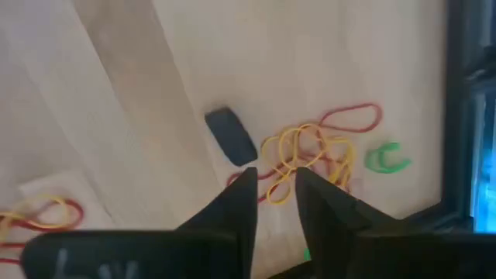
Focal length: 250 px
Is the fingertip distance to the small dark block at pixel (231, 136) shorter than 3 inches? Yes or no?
No
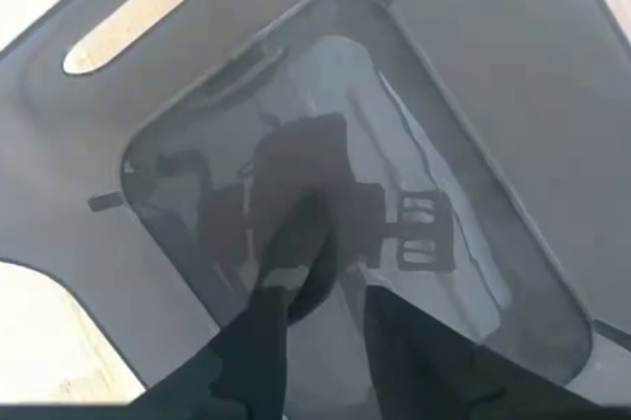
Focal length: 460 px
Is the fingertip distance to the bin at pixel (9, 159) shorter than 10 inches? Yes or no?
Yes
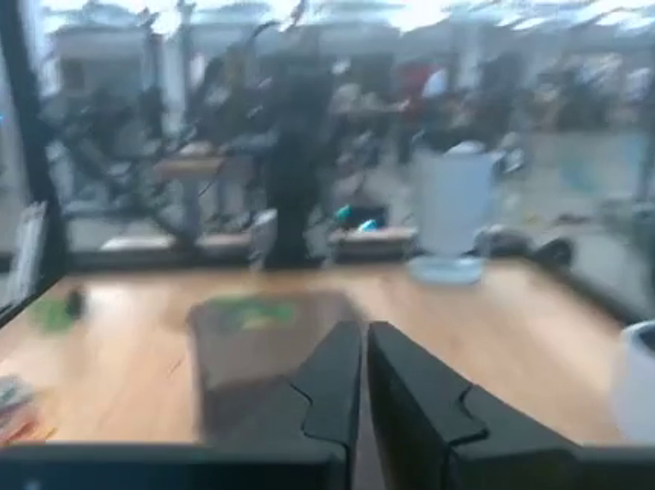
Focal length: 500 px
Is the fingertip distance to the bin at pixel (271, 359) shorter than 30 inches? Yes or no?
Yes
